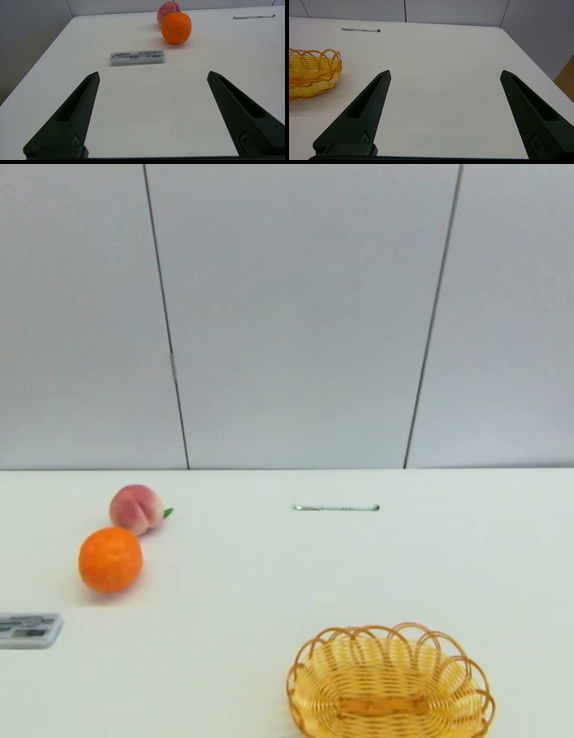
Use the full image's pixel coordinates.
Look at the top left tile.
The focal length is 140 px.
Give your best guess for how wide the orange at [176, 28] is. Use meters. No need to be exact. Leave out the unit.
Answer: 0.07
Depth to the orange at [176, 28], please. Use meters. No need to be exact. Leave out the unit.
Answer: 0.34
